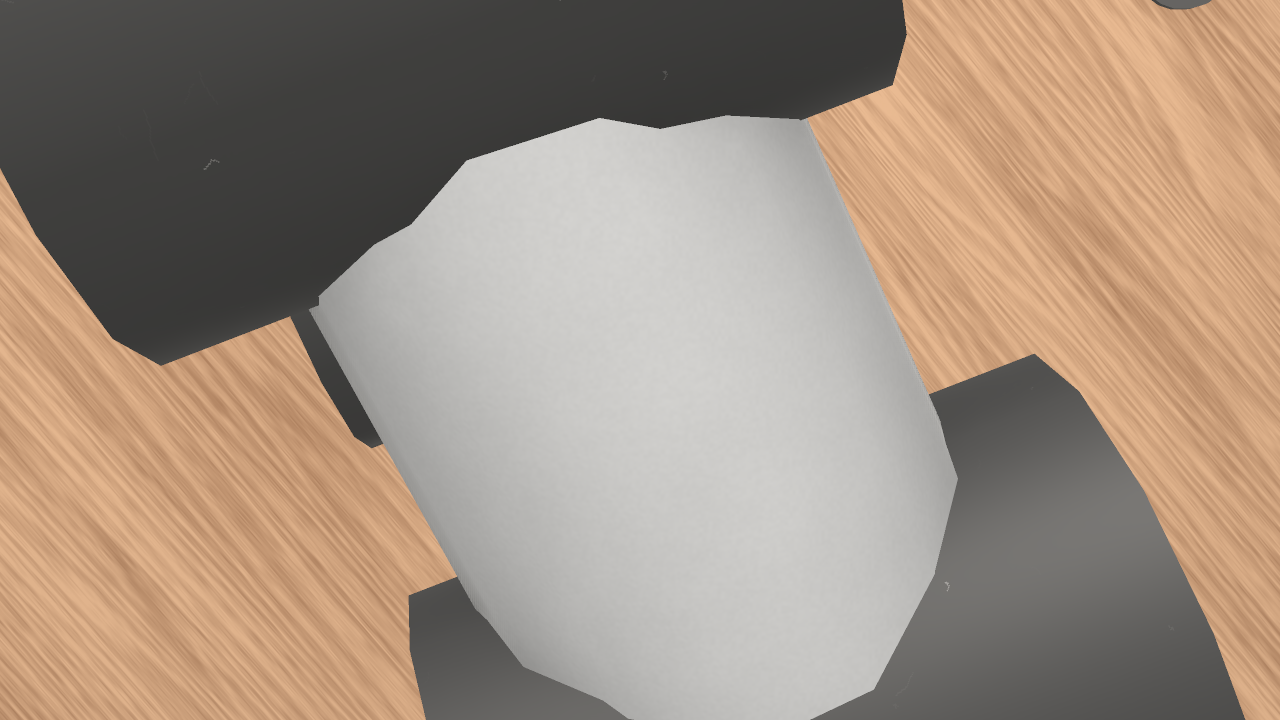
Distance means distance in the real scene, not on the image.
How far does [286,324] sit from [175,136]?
1.211ft

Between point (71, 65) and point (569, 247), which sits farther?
point (569, 247)

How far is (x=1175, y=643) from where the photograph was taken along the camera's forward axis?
0.26m

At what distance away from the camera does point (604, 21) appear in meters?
0.22

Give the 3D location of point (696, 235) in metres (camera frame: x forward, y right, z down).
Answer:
(0.242, 0.007, -0.015)

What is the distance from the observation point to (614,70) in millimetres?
228

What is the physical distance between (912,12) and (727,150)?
35.6 centimetres

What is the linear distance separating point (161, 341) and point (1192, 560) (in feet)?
1.38

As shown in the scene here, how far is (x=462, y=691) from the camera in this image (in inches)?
10.73

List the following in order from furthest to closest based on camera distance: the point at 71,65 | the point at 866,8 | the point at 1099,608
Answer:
the point at 1099,608 > the point at 866,8 > the point at 71,65

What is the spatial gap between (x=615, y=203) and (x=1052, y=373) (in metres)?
0.09

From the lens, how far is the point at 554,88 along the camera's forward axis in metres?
0.23

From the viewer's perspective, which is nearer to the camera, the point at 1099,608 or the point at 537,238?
the point at 537,238

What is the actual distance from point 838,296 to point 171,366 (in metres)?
0.36

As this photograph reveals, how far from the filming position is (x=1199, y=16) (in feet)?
1.93

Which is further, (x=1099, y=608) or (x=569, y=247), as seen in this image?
(x=1099, y=608)

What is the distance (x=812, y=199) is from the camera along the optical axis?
0.26 m

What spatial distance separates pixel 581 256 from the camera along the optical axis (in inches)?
9.35

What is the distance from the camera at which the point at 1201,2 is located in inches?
23.04

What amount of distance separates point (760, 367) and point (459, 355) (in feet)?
0.12

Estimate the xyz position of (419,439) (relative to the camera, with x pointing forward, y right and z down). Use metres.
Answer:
(0.257, -0.028, 0.010)

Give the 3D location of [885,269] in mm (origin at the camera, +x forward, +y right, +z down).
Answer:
(589, 71, -26)

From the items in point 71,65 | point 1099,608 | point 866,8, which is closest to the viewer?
point 71,65
